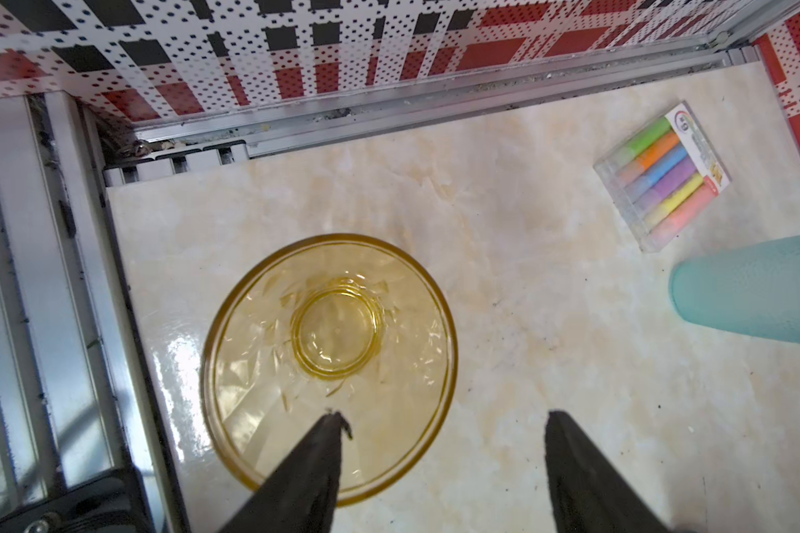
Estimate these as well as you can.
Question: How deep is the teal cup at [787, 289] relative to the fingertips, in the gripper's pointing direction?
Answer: Approx. 0.141 meters.

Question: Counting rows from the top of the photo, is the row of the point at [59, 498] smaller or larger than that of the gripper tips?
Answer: Larger.

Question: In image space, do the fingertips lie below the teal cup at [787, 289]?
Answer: Yes.

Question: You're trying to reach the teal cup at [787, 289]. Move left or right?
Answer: Right!

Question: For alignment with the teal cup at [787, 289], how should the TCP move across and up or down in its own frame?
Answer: Right: 0.246 meters; down: 0.055 meters.

